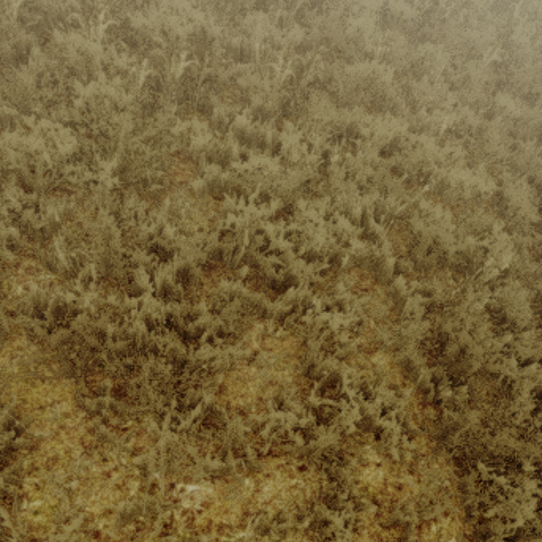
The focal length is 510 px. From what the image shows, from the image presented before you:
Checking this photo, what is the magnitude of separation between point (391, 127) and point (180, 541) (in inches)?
184

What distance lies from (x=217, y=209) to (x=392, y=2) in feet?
16.6

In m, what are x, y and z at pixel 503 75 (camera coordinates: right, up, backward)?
(3.66, 3.05, -7.82)

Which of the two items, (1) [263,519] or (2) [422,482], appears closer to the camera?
(1) [263,519]

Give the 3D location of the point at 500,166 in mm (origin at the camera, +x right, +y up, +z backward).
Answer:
(2932, 1316, -6247)

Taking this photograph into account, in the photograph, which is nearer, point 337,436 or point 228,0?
point 337,436

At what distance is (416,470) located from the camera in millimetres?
3890

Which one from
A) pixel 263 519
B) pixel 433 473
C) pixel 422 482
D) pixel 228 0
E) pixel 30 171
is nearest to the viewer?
pixel 263 519

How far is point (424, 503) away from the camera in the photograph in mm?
3645

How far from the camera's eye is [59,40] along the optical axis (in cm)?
512

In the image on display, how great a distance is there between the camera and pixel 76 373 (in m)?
3.70

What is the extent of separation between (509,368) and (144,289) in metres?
3.40

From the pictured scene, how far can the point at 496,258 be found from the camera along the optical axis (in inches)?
204

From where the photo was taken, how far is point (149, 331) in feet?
13.6

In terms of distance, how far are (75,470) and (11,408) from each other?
57 centimetres

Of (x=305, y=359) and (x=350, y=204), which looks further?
(x=350, y=204)

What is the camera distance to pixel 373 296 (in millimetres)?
4913

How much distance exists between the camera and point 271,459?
148 inches

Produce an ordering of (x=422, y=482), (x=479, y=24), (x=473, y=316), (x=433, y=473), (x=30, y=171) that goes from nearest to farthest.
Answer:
(x=422, y=482) < (x=433, y=473) < (x=473, y=316) < (x=30, y=171) < (x=479, y=24)

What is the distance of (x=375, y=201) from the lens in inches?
212

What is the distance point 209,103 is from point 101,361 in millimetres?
3307

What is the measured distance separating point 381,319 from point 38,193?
10.5 ft

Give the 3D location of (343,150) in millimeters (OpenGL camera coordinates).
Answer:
(894, 1395, -6092)
